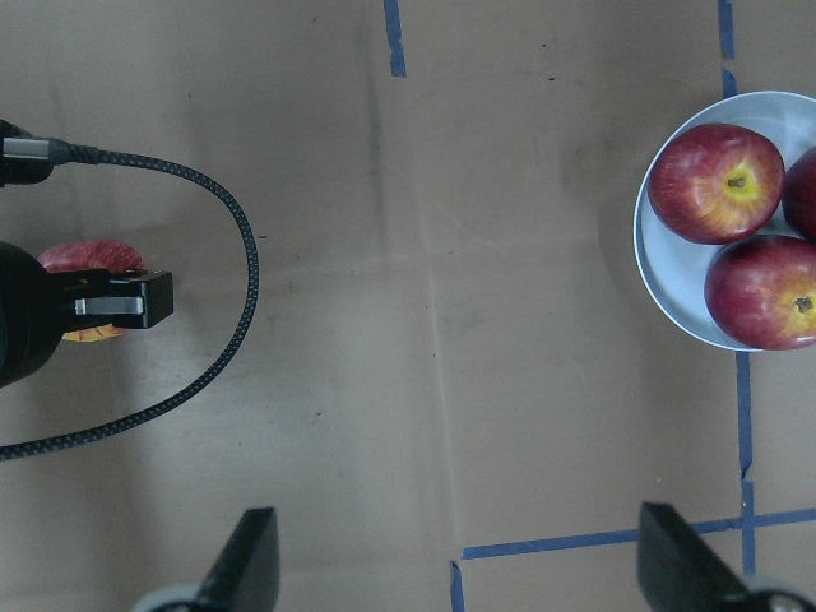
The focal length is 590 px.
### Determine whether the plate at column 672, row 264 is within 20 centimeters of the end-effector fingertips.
No.

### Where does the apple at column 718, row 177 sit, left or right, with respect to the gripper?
Right.

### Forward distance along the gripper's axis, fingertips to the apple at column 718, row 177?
21.5 centimeters.

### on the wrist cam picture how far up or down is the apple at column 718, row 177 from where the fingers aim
Up 11.8 centimeters.

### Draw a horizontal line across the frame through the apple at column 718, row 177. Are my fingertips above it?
No.

